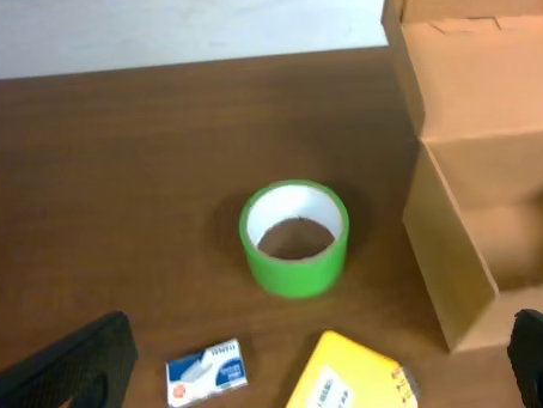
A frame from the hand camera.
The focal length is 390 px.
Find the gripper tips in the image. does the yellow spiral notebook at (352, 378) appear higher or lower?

In the image, the yellow spiral notebook at (352, 378) appears lower than the gripper tips.

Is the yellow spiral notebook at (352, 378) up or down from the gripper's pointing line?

For pointing at the yellow spiral notebook at (352, 378), the required vertical shift in the gripper's own frame is down.

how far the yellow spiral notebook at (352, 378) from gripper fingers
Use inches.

The gap is 8.0 in.

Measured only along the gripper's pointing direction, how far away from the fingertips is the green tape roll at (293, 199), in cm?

Still 24.5 cm.

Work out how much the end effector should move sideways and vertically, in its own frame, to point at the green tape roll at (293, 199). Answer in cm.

In the end effector's frame, pointing the fingers straight at the green tape roll at (293, 199) calls for a shift of 3.1 cm left and 8.9 cm down.

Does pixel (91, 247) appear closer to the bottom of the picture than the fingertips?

No.

